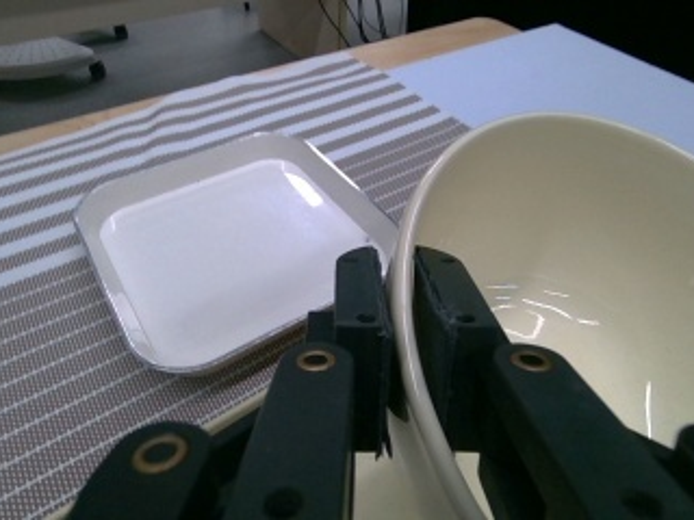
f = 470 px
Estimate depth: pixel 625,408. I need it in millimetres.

~139 millimetres

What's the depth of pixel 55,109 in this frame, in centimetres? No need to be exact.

~150 centimetres

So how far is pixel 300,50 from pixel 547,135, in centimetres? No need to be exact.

~189 centimetres

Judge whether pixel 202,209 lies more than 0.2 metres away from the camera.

Yes

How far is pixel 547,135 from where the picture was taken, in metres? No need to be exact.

~0.12 metres

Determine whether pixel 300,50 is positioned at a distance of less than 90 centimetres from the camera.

No

